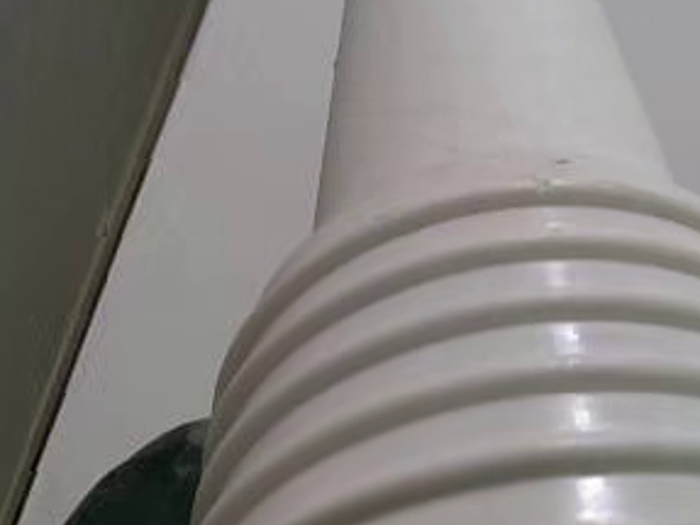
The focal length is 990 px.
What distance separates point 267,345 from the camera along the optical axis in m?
0.064

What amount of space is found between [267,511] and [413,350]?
12 millimetres

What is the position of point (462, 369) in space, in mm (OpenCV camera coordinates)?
(6, 6, 54)

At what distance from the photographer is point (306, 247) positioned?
0.221 ft

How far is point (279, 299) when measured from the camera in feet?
0.218

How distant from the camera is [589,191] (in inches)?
2.43

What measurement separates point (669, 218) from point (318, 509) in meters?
0.030

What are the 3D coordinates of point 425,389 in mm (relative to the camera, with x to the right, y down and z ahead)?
(4, 7, 54)

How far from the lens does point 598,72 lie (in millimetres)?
82

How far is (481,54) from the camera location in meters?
0.082

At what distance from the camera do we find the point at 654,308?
0.185ft

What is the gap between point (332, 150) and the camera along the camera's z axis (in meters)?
0.084

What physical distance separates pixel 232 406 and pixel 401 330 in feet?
0.052

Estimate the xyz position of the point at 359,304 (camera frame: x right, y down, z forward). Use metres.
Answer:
(0.001, 0.003, 0.061)

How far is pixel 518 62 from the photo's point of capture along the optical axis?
8.1 cm

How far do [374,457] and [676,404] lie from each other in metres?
0.017

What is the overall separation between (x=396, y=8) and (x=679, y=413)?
5.2cm
